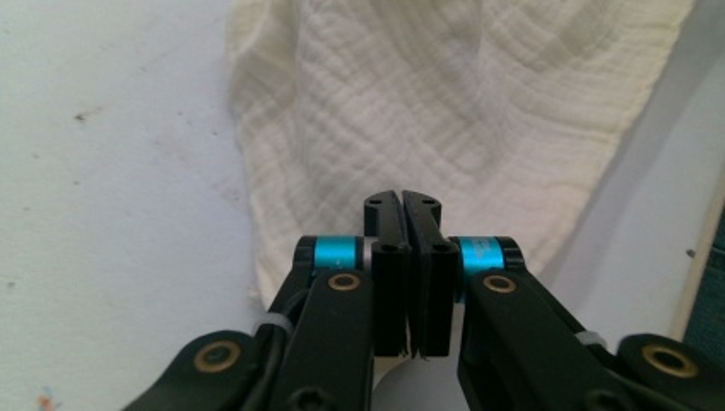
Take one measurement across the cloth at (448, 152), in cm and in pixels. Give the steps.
Real size ≈ 15.7 cm
Opposite edges: (243, 152), (614, 152)
Size in the image = 614 − 243 = 371 px
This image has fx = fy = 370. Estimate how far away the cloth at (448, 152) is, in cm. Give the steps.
Depth = focal length × real size / size in the image = 370 × 15.7 / 371 = 15.7 cm
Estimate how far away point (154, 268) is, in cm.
14.4
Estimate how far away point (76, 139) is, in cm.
18.2
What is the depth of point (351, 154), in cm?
13.0
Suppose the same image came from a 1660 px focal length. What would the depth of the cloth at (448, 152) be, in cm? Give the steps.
Depth = focal length × real size / size in the image = 1660 × 15.7 / 371 = 70.2 cm
